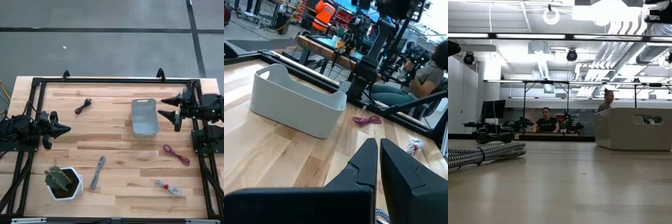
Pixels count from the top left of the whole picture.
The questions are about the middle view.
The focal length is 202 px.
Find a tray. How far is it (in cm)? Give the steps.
Location: (294, 102)
Endpoints: (253, 82), (339, 118)
Apparent size = sqrt((339 - 253)^2 + (118 - 82)^2) = 93 px
Real size ≈ 18.7 cm
Depth = focal length * real size / apparent size = 202 * 18.7 / 93 = 40.6 cm
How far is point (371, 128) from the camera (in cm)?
63.5
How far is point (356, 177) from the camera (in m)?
0.065
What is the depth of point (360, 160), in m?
0.078
